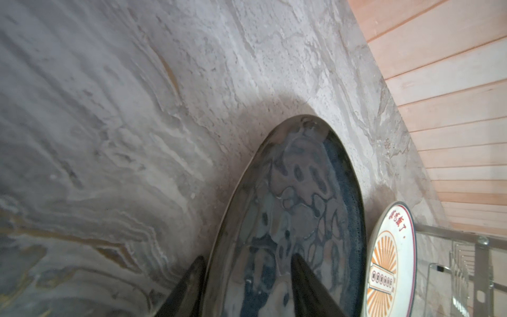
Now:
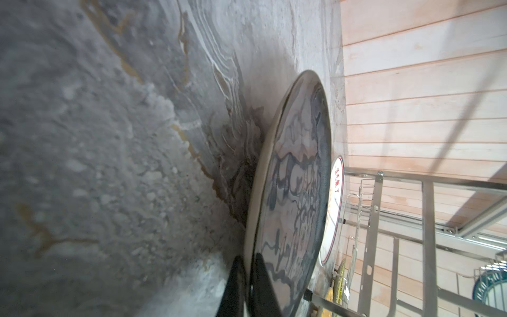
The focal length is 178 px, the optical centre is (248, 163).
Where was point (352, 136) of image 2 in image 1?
[432, 161]
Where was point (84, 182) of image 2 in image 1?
out of view
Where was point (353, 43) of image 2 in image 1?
[403, 72]
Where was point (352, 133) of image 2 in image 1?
[432, 158]
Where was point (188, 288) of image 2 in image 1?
out of view
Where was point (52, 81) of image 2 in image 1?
out of view
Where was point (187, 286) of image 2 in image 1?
out of view
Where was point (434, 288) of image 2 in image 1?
out of view
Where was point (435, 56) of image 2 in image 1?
out of view
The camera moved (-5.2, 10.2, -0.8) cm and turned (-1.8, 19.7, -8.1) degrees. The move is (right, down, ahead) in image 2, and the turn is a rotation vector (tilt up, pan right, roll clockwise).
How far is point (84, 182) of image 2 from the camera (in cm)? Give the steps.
In image 1: out of view, so can't triangulate
Estimated depth ≈ 5.3 cm
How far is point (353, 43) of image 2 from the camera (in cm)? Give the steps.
In image 1: (403, 72)
Lens distortion: small, but non-square pixels can throw off triangulation
Estimated depth ≈ 33.1 cm
